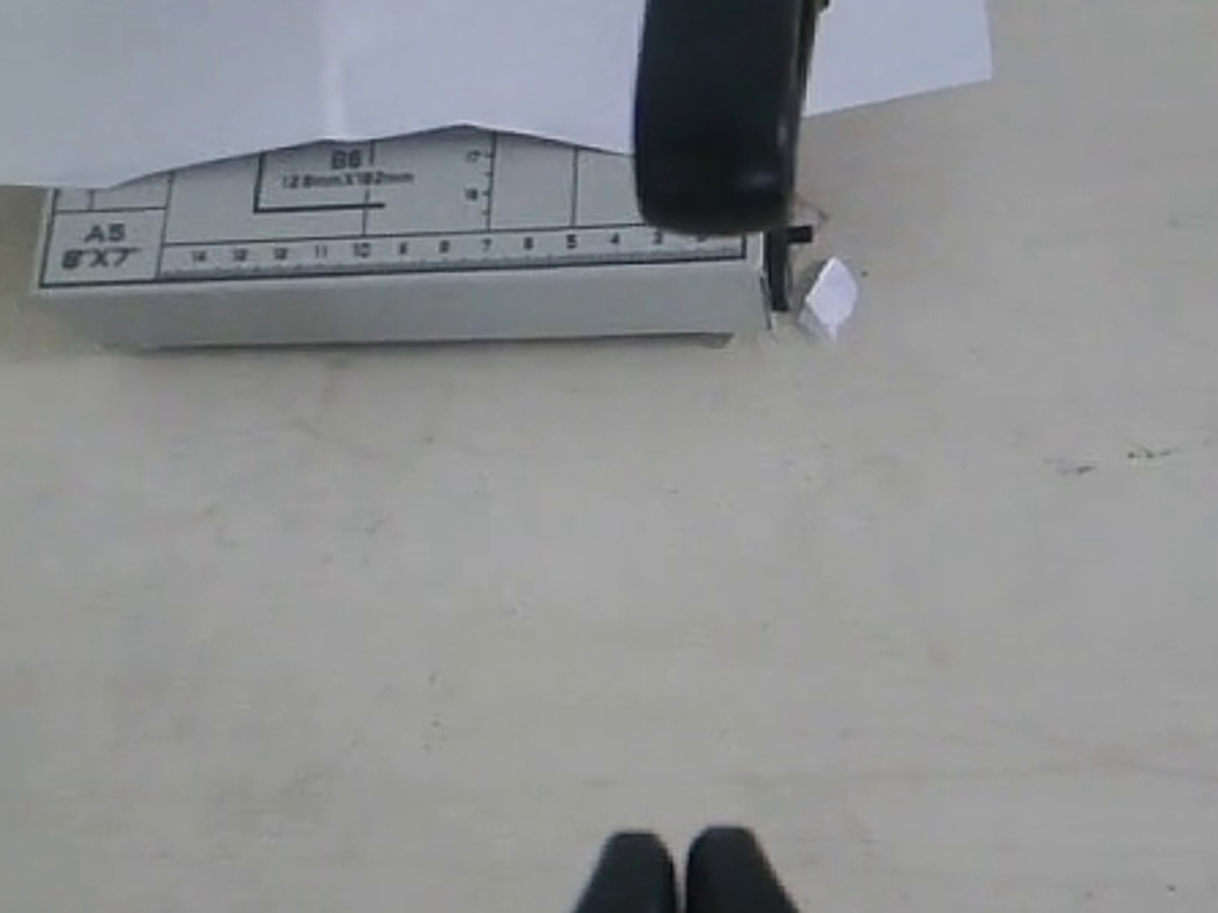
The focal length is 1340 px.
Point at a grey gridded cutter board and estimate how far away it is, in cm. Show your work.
Position in the image: (450, 235)
Edge pixels: (398, 139), (402, 338)
Span in the image = √((402 − 398)² + (338 − 139)²) = 199 px
Physical span ≈ 4.7 cm
Depth = focal length × physical span ÷ span in the image = 1340 × 4.7 ÷ 199 = 31.6 cm
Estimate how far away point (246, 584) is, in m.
0.339
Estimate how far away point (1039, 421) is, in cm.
31.9
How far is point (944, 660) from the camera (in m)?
0.307
